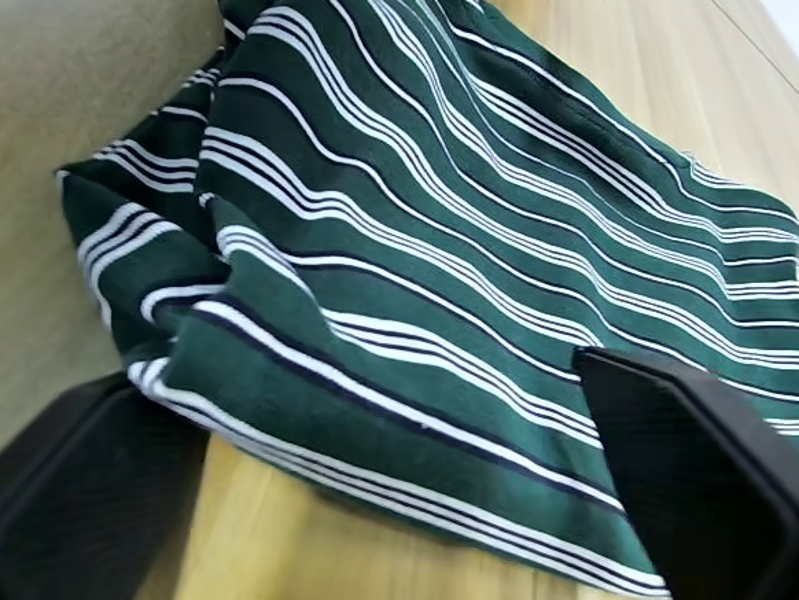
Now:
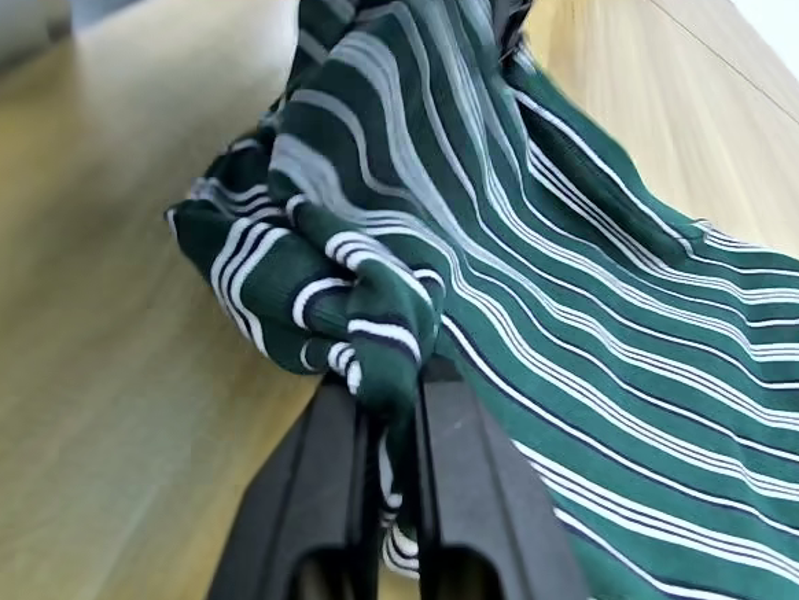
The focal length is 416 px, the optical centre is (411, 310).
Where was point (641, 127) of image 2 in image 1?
[609, 46]
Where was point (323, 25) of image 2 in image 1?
moved
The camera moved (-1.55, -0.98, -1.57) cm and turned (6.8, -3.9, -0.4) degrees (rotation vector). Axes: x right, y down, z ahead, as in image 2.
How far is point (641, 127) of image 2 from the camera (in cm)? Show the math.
Same point in image 1: (609, 46)
Lens distortion: small
With the camera's turn undone = (609, 46) rotated by (-6.8, 3.9, 0.4) degrees = (632, 105)
Parallax in y = 105 - 127 = -22 px
Pixels from centre = 105 - 310 = -205 px
Depth = (focal length × move down - pixels from centre × move ahead) / parallax = (416 × (-0.98) - (-205) × (-1.57)) / (-22) = (-407.68 - 321.85) / (-22) = -729.53 / (-22) = 33.2 cm
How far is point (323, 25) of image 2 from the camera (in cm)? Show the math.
Same point in image 1: it moved, so can't triangulate
Depth ≈ 11.8 cm
